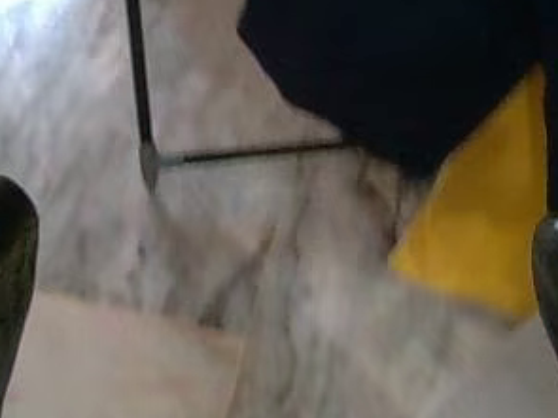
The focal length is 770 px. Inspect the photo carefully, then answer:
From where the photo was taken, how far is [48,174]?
99.4 cm

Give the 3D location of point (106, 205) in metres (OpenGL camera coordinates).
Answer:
(-0.222, 0.005, -0.967)

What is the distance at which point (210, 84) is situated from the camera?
3.714 ft

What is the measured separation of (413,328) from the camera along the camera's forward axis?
883 millimetres

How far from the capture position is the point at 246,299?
2.933 feet

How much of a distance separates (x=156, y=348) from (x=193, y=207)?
20.5 centimetres

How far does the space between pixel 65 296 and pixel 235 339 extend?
20.5cm

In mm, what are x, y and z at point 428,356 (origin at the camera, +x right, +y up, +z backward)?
(164, -163, -862)

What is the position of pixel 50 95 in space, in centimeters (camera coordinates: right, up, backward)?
(-33.7, 16.7, -109.6)

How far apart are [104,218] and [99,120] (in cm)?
18.2

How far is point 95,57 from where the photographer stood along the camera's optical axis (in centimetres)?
115.7

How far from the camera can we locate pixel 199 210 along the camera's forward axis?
3.192 ft

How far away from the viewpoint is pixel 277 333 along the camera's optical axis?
2.848ft

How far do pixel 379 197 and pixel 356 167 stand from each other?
0.059m

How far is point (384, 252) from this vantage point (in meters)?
0.948

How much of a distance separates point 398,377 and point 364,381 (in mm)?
38

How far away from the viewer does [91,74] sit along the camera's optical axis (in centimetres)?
113.0
